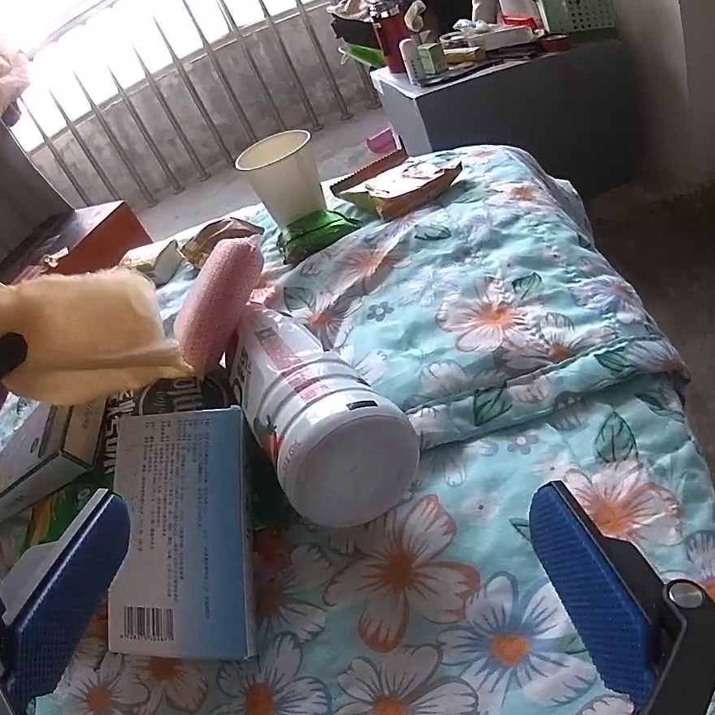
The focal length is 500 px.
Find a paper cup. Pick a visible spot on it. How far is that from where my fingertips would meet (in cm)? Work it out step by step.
Where the fingertips would meet: pixel (329, 492), depth ≈ 12.9 cm
Paper cup: pixel (279, 165), depth ≈ 42.2 cm
Ahead = object depth − fingertip depth = 42.2 − 12.9 = 29.3 cm
Right of the fingertips ≈ -4.2 cm
Down from the fingertips ≈ -20.5 cm
Total distance = √(ahead² + right² + down²) = √(29.3² + (-4.2)² + (-20.5)²) = 36.0 cm
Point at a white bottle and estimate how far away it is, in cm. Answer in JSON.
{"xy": [342, 447], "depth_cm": 20.6}
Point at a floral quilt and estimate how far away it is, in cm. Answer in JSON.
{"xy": [423, 713], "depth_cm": 17.0}
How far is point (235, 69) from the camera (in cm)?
199.4
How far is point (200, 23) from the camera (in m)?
1.819
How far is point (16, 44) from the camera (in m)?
1.531
